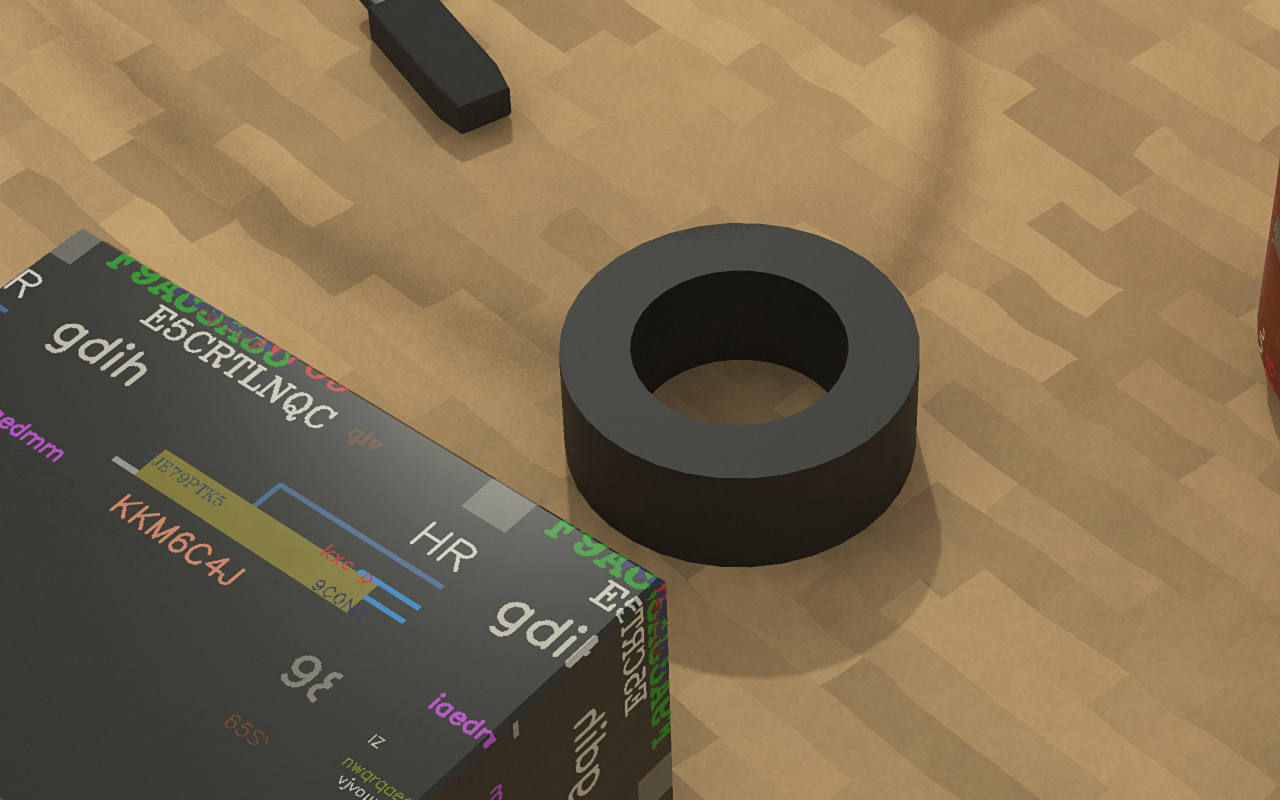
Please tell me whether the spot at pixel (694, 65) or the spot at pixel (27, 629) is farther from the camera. the spot at pixel (694, 65)
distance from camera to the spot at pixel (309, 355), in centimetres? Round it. 53 centimetres
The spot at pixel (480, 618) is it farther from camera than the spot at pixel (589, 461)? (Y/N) N
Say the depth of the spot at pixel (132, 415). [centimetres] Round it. 44 centimetres
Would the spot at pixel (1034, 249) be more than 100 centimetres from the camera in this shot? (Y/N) N
